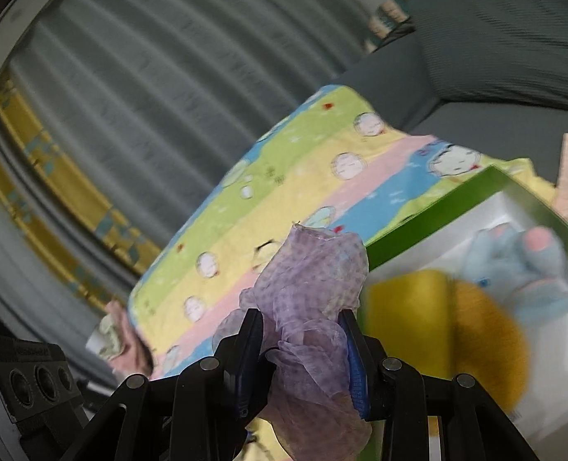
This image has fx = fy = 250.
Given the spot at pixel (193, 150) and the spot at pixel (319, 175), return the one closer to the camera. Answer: spot at pixel (319, 175)
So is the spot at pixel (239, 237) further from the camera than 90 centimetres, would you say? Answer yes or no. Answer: no
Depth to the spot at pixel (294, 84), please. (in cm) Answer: 97.5
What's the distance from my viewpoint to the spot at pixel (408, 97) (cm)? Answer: 57.8
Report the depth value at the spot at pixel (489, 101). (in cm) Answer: 38.5
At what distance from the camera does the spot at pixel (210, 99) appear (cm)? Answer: 93.0
